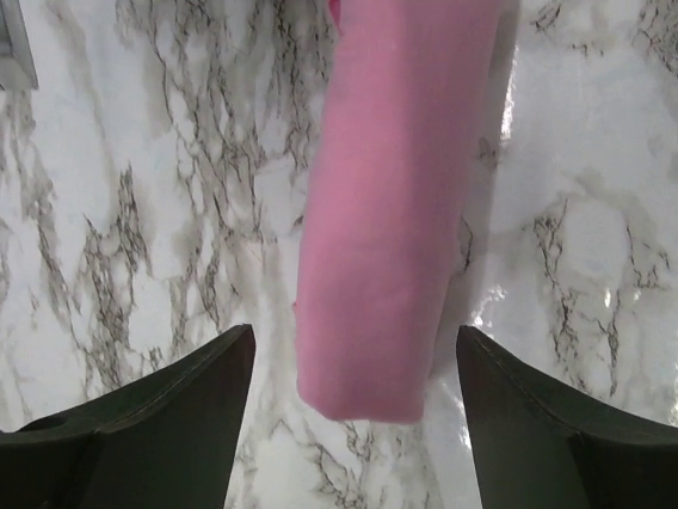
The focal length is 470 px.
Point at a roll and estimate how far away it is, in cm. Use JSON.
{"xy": [390, 213], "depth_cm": 17.1}
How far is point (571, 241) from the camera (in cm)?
20.8
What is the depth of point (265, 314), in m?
0.278
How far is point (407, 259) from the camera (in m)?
0.175
